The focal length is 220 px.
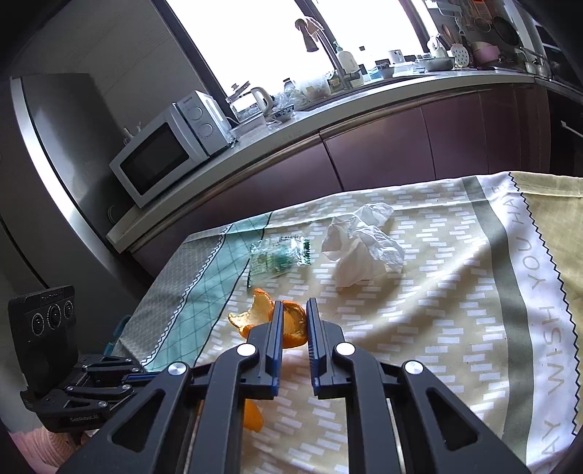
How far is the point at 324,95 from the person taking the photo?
0.83 metres

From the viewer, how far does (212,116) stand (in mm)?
625

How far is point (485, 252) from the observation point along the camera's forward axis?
0.436ft

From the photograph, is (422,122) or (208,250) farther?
(422,122)

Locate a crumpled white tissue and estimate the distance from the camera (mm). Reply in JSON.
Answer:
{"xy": [360, 244], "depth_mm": 175}

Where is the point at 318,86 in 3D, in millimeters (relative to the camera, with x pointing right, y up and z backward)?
(114, 749, -801)

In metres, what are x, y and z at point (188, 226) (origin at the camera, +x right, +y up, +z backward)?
(-0.313, 0.077, -0.619)

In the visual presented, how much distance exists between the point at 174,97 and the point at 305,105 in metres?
0.65

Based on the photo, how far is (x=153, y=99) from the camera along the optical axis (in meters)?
0.76

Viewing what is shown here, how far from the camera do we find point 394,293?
164 millimetres

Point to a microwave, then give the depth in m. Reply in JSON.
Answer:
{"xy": [167, 149], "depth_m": 0.635}

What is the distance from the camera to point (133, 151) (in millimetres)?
610

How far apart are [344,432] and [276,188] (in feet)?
1.89

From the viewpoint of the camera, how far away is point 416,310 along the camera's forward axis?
0.14 m

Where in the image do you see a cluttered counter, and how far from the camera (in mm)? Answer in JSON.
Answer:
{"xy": [364, 95], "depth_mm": 471}

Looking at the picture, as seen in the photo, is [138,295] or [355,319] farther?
[138,295]

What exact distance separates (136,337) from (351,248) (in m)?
0.35

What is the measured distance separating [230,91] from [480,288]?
3.742ft

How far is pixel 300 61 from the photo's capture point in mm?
868

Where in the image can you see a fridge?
(47, 164)

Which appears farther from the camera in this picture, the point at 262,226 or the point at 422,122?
the point at 422,122
